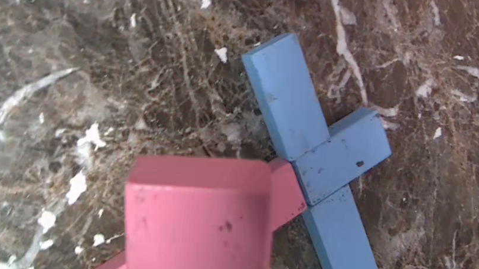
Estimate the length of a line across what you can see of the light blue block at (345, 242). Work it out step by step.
Actual size ~ 3.2 cm
Opposite edges: (317, 253), (366, 234)
Size in pixels = sqrt((366 - 317)**2 + (253 - 234)**2) = 53 px
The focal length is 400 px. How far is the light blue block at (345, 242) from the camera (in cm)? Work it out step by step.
Depth = focal length * actual size / size in pixels = 400 * 3.2 / 53 = 24.2 cm
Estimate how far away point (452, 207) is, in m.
0.28
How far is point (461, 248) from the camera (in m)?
0.28
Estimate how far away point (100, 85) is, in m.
0.20
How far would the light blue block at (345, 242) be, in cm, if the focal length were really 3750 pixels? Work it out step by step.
Depth = focal length * actual size / size in pixels = 3750 * 3.2 / 53 = 226.4 cm
